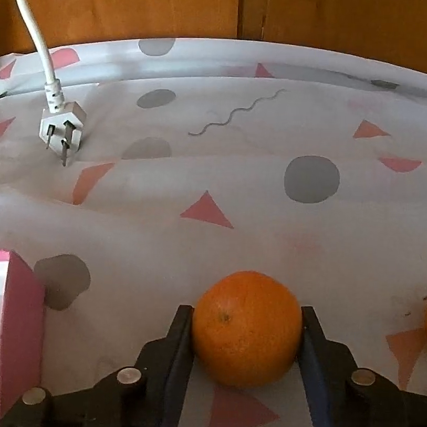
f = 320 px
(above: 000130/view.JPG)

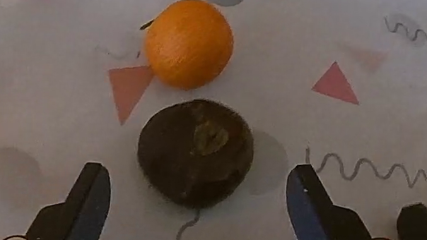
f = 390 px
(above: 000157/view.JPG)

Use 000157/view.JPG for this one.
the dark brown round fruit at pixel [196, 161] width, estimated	4 centimetres.
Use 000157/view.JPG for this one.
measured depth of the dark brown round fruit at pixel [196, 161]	13 centimetres.
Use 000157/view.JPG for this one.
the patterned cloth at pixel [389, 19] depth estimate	23 centimetres.
